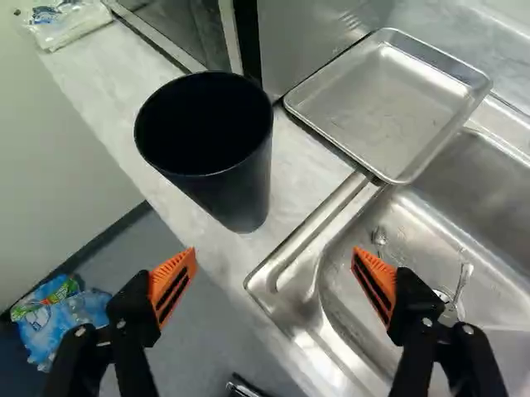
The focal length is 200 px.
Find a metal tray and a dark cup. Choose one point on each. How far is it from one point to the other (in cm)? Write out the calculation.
Metal tray: at (382, 107), depth ≈ 34.2 cm
Dark cup: at (243, 186), depth ≈ 13.9 cm
Difference in the image plane ≈ 26.4 cm
Depth difference = 34.2 - 13.9 = 20.3 cm
Distance = sqrt(difference in the image plane^2 + depth difference^2) = sqrt(26.4^2 + 20.3^2) = 33.3 cm
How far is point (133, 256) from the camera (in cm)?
100.9
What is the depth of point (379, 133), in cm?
32.0
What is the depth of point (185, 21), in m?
0.252
